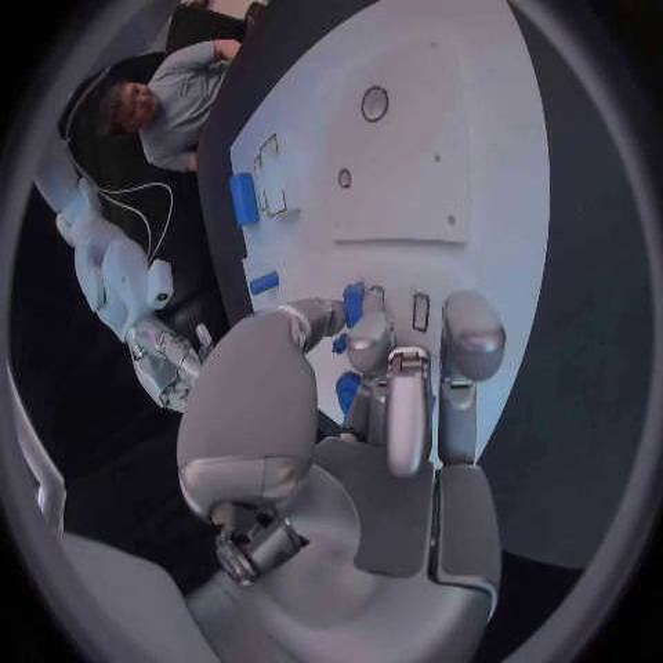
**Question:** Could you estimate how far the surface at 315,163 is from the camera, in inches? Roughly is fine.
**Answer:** Around 6 in.

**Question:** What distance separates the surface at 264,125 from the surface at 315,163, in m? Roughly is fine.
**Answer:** It's about 0.11 m.

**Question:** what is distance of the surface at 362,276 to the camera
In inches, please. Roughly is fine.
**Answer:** Somewhere near 6 in.

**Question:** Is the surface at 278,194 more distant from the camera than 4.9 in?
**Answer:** yep

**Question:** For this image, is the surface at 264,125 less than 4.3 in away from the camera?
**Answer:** nope

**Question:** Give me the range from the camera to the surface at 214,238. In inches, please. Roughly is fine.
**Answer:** Looks like 16 in.

